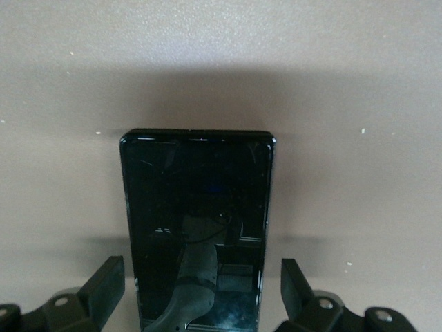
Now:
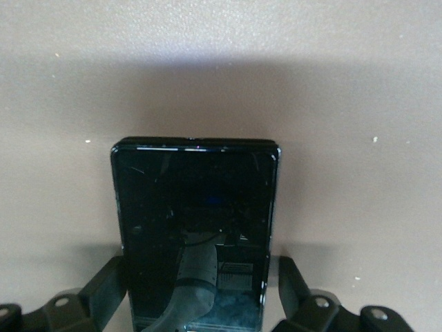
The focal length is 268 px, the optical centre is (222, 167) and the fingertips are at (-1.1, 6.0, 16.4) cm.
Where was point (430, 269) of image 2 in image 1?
[416, 256]
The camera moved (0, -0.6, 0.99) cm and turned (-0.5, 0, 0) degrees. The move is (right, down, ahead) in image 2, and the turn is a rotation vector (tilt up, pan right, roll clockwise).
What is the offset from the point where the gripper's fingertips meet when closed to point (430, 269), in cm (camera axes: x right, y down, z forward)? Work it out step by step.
In image 1: (416, 256)
Lens distortion: small
Corrected for the turn = (416, 256) rotated by (0.5, 0, 0) degrees = (415, 253)
Disparity in y = 253 - 269 = -16 px
Pixels from centre = 253 - 167 = 86 px
Depth = (focal length · move down - pixels from centre · move ahead) / disparity = (268 · (-0.6) - 86 · 0.99) / (-16) = (-160.8 - 85.14) / (-16) = -245.94 / (-16) = 15.4 cm
Right of the camera ≈ 12.1 cm
Down from the camera ≈ 5.9 cm
From the fingertips = (right, down, depth) - fingertips = (12.1, 5.9, 15.4) - (-1.1, 6.0, 16.4) = (13.2, -0.1, -1.0) cm
Between the fingers? no
